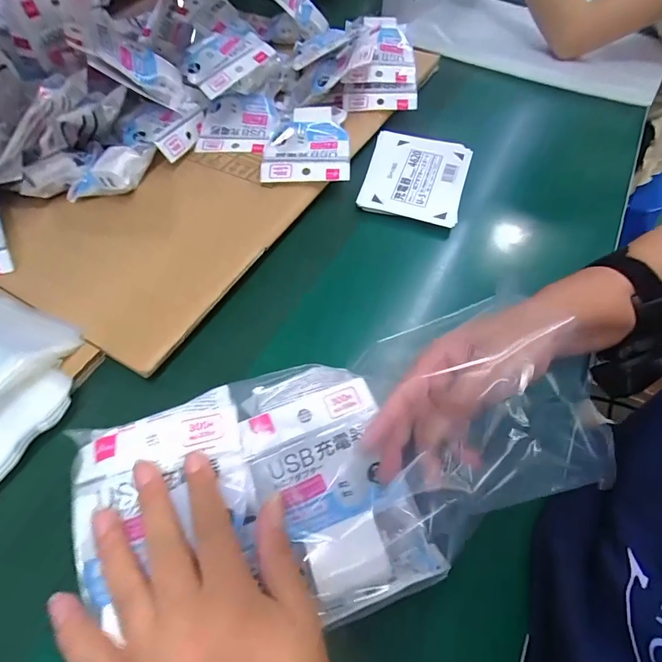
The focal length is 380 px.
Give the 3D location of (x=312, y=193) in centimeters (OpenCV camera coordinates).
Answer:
(-2.1, -15.4, 42.4)

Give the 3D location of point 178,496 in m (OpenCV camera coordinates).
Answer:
(-0.088, 0.096, 0.220)

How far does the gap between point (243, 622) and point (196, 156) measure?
476 millimetres

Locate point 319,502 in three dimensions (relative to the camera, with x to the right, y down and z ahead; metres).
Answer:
(-0.008, 0.113, 0.251)

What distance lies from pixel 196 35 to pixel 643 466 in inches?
27.74

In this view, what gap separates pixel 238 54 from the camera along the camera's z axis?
0.447 m

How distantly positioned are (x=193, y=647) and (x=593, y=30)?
0.895 meters

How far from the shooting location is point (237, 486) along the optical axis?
227 mm

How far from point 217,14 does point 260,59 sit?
173 millimetres

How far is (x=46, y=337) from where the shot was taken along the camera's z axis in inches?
12.47

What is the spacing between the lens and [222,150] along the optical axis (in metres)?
0.474

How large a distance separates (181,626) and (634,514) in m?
0.245

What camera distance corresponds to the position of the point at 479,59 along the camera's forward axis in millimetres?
637

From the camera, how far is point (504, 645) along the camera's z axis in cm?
25.8

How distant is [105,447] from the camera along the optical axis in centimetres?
23.0

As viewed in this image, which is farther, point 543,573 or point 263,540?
point 543,573

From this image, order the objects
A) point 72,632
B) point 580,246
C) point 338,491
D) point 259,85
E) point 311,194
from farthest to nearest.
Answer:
point 580,246, point 259,85, point 311,194, point 338,491, point 72,632

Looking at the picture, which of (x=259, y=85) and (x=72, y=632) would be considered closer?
(x=72, y=632)

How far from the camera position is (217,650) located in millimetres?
164

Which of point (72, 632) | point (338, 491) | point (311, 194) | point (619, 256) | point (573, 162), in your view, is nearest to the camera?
point (72, 632)

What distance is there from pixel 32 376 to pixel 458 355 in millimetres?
317

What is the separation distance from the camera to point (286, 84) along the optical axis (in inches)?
21.30

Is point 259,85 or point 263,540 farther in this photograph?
point 259,85
